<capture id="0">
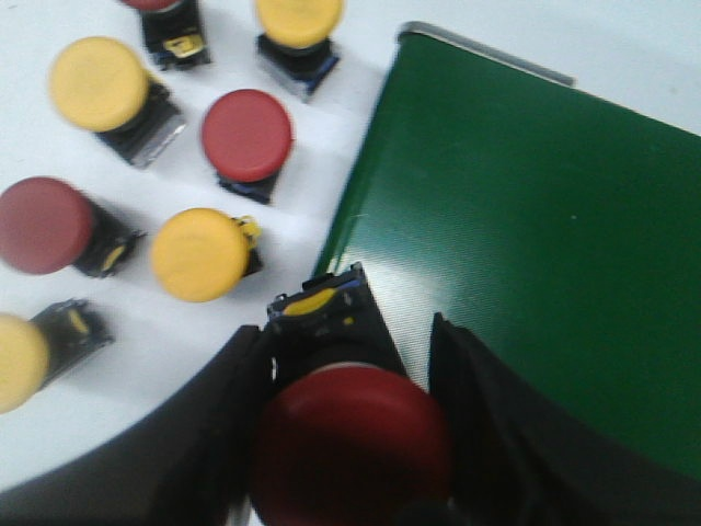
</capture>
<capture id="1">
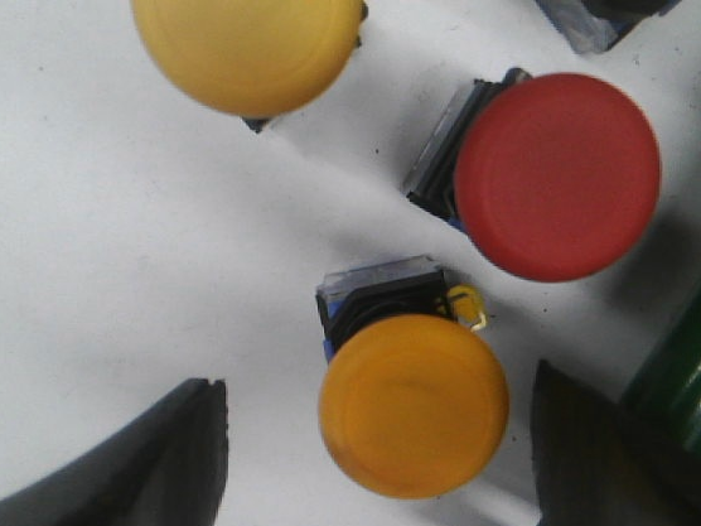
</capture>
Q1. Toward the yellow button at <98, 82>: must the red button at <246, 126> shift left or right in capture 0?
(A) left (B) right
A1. A

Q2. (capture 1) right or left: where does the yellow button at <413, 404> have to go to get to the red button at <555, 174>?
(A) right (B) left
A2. A

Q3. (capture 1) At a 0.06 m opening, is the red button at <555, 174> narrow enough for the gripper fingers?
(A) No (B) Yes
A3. B

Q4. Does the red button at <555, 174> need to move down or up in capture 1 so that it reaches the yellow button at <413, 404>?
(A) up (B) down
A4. B

